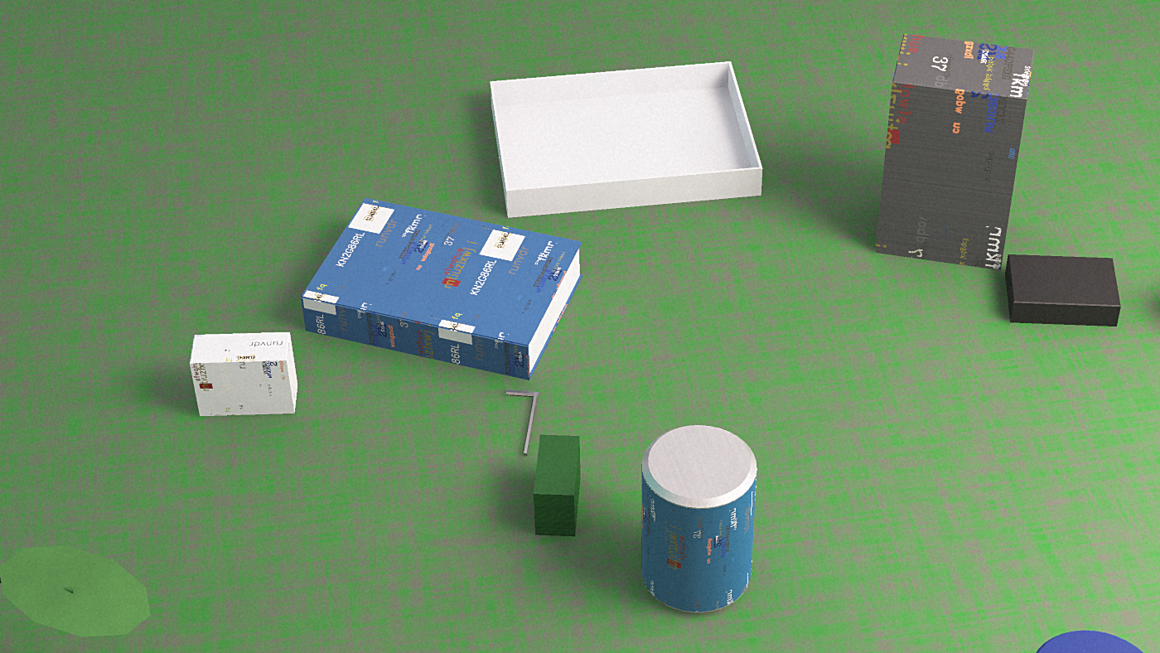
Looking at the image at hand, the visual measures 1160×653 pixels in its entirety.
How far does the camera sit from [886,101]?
1.830 meters

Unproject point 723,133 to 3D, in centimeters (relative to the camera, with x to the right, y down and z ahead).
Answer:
(12.2, -16.4, 179.6)

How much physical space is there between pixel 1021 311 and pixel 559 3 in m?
0.570

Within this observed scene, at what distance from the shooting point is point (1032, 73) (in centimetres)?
185.7

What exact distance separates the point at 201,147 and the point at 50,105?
15.5cm

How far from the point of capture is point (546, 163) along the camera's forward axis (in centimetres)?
176.9

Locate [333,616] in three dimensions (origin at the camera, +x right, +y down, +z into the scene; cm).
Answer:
(-16.5, 19.4, 141.4)

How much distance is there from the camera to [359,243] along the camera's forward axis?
5.402 feet

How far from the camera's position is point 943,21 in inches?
75.53

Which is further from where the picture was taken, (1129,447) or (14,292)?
(14,292)

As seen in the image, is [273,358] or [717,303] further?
[717,303]

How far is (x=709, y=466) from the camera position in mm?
1358

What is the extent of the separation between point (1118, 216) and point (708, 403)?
1.314ft

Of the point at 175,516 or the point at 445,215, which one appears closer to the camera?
the point at 175,516

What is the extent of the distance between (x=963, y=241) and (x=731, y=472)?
15.52 inches

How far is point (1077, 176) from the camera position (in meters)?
1.748

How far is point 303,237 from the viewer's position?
5.603 ft
